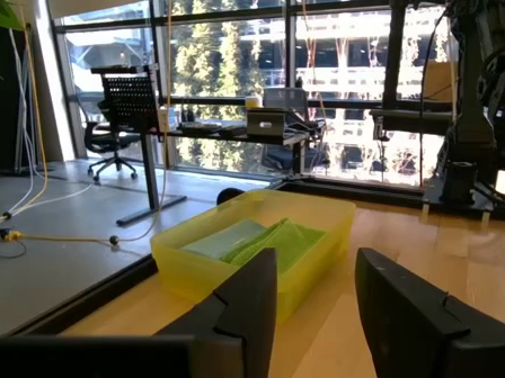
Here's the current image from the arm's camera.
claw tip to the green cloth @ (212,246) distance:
40.6 cm.
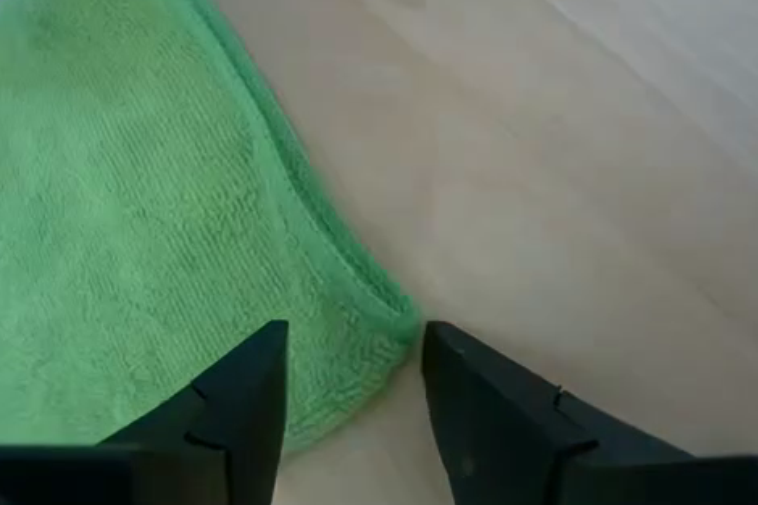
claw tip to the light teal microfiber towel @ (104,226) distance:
10.2 cm.
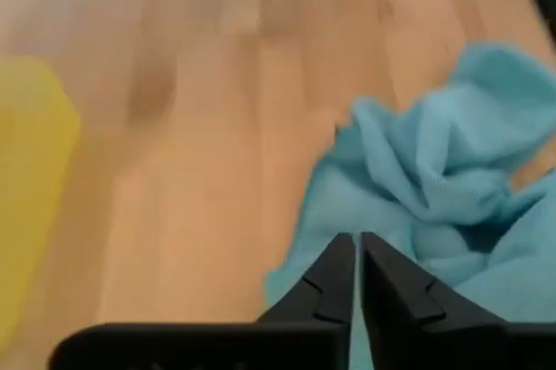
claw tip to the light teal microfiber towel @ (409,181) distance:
17.4 cm.
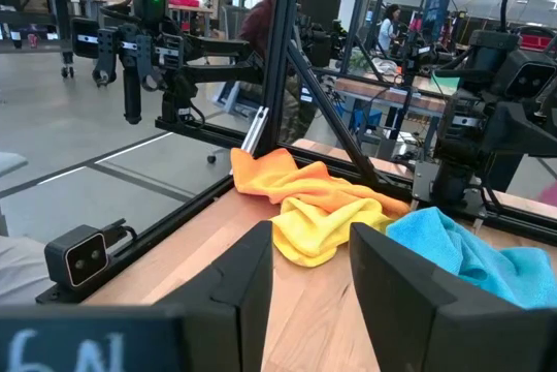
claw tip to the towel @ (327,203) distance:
36.4 cm.
